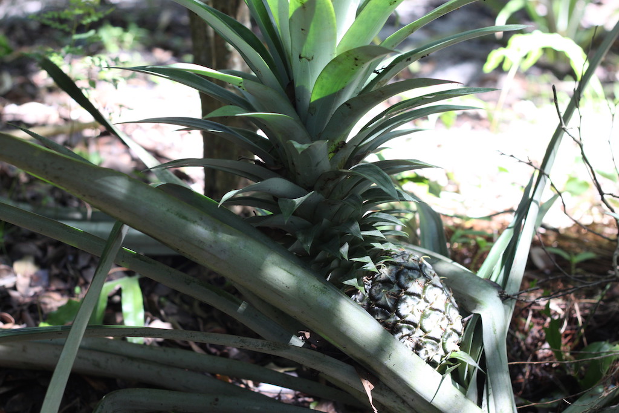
camera depth of the unripe pineapple near column 413, row 306: 24.0 inches
measured distance the pineapple leaf near column 428, row 50 to the unripe pineapple near column 413, row 306: 9.5 inches
